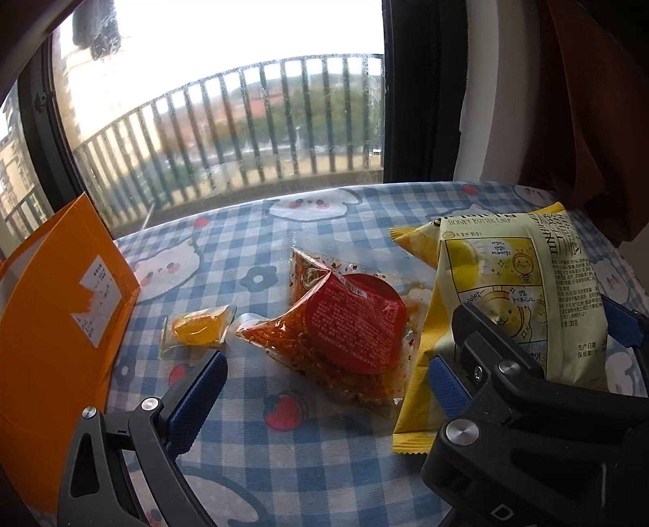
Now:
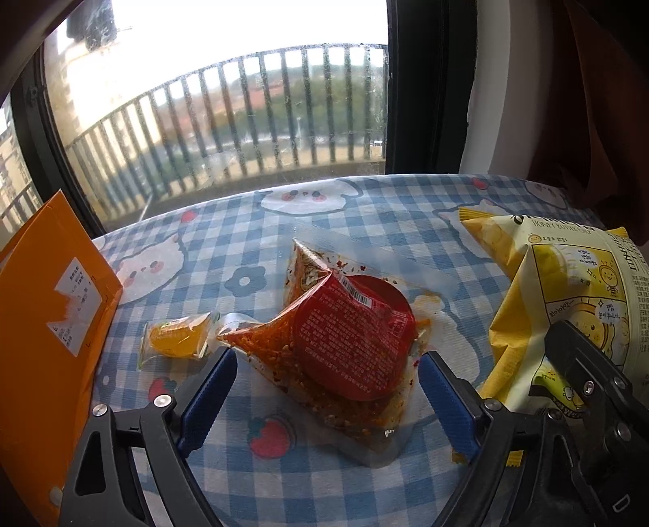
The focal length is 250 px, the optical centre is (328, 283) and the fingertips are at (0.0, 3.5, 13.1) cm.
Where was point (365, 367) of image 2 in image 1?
[369, 346]
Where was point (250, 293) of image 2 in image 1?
[264, 289]
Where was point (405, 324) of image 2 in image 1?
[397, 310]
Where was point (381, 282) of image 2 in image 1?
[372, 278]
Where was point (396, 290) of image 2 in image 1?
[386, 283]
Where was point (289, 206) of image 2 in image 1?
[296, 213]
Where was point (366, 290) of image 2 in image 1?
[361, 285]
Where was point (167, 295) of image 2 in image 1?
[185, 292]
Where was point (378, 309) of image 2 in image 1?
[372, 299]
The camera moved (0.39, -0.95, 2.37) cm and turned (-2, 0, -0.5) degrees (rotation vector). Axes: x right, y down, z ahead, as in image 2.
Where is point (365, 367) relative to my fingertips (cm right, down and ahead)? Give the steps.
Match in image 1: (369, 346)
Lens distortion: small
Without the rotation = (369, 346) rotated by (2, 0, 0.5) degrees = (368, 337)
Shift in y = 337 - 367 = -30 px
Pixels from centre = 337 - 283 = 54 px
Depth = (focal length * move down - pixels from centre * move ahead) / shift = (250 * (-0.95) - 54 * 2.37) / (-30) = (-237.5 - 127.98) / (-30) = -365.48 / (-30) = 12.2 cm
Right of the camera: about 1.9 cm
Down from the camera: about 4.3 cm
Offset = (right, down, depth) - fingertips = (1.9, 4.3, 12.2) - (0.0, 3.5, 13.1) = (1.9, 0.8, -0.9) cm
If I closed now, would that point be between the fingertips? yes
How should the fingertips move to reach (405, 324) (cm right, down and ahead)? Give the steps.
Match in image 1: (397, 310)
Lens distortion: small
Without the rotation = (397, 310) rotated by (2, 0, 0.5) degrees = (397, 302)
Shift in y = 302 - 324 = -22 px
Pixels from centre = 302 - 283 = 19 px
Depth = (focal length * move down - pixels from centre * move ahead) / shift = (250 * (-0.95) - 19 * 2.37) / (-22) = (-237.5 - 45.03) / (-22) = -282.53 / (-22) = 12.8 cm
Right of the camera: about 4.2 cm
Down from the camera: about 2.2 cm
Offset = (right, down, depth) - fingertips = (4.2, 2.2, 12.8) - (0.0, 3.5, 13.1) = (4.2, -1.3, -0.3) cm
If I closed now, would that point be between the fingertips? maybe
